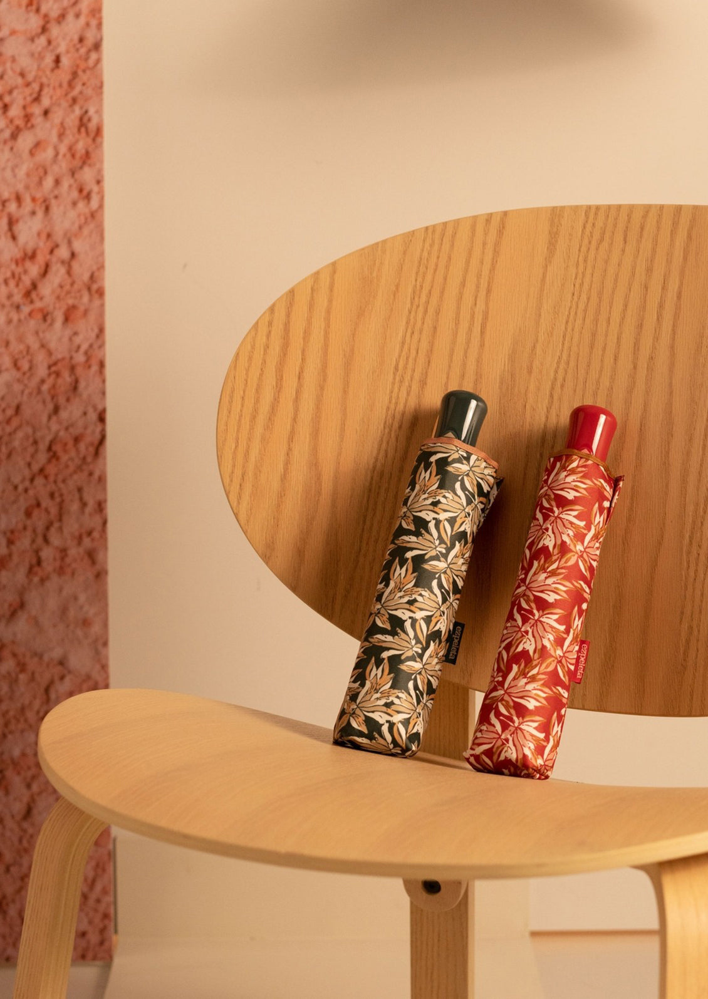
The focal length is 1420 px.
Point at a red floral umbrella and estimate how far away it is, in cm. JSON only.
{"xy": [549, 606], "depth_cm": 104.7}
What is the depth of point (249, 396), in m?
1.207
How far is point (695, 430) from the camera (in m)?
1.129
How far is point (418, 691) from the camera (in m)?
1.061
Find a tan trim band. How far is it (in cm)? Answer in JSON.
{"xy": [464, 448], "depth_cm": 110.5}
